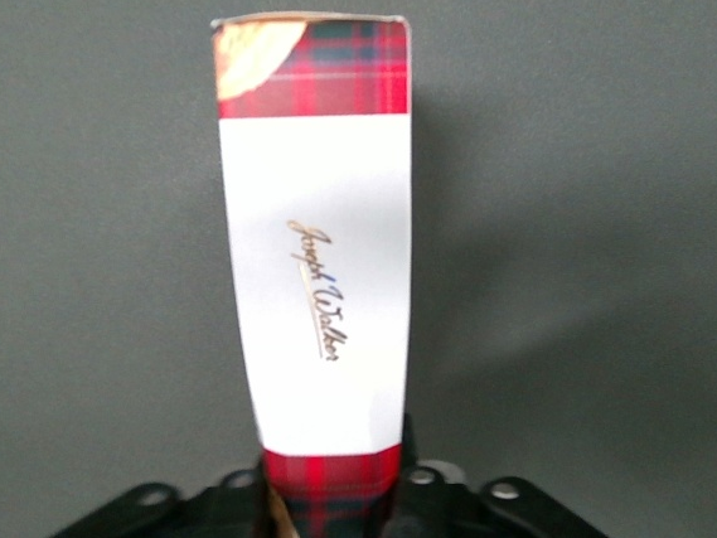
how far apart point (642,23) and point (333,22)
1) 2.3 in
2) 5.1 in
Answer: 2) 5.1 in
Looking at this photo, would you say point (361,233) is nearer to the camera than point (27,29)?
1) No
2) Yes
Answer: 2) Yes
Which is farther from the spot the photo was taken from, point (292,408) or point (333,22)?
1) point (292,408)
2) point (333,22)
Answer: 1) point (292,408)
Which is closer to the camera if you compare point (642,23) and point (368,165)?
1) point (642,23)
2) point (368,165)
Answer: 2) point (368,165)
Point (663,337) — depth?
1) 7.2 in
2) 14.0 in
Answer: 1) 7.2 in
